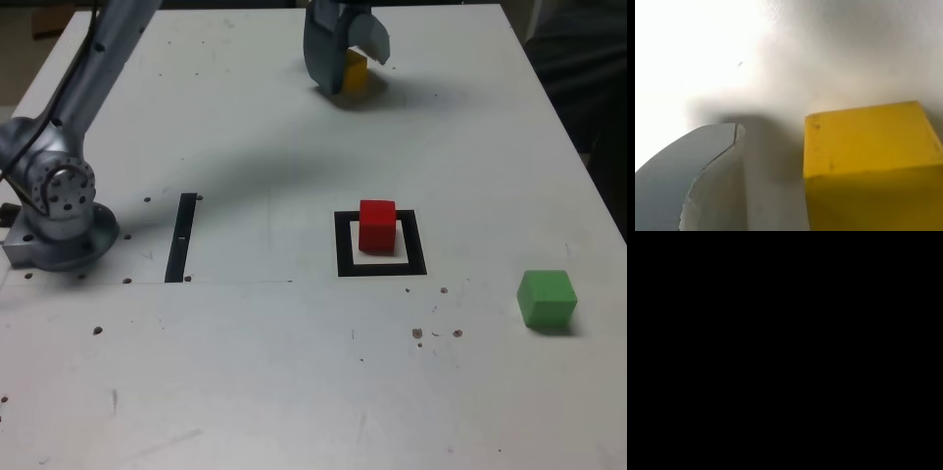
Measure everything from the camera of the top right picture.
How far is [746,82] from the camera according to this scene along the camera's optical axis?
142 millimetres

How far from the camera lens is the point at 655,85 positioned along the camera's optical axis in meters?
0.144

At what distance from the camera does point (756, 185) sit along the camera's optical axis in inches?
6.41

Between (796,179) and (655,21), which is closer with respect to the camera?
(655,21)

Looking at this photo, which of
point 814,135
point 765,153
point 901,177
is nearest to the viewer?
point 901,177

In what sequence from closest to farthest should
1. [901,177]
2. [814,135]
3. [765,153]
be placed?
[901,177] → [814,135] → [765,153]

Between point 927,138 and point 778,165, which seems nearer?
point 927,138

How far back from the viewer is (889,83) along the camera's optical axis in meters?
0.140

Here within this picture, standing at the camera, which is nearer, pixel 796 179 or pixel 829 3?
pixel 829 3

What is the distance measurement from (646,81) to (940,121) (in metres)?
0.110

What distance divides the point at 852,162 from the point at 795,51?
0.045 metres

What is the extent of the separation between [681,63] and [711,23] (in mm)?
19

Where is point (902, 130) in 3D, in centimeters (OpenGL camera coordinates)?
(3.5, -0.5, -12.5)

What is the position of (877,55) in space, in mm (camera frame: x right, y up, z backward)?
(29, 20, -136)

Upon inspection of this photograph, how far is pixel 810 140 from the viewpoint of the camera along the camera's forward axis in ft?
0.417

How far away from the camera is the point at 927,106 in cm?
14.3

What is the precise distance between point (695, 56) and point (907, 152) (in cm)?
7.9

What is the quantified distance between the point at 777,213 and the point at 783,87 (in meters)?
0.060

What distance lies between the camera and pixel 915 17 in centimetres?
13.0

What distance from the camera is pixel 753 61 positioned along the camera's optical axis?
13.8 centimetres

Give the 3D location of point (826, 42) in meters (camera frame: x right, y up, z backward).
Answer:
(0.012, 0.024, -0.135)

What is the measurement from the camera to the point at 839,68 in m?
0.138

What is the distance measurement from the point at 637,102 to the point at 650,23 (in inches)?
1.29
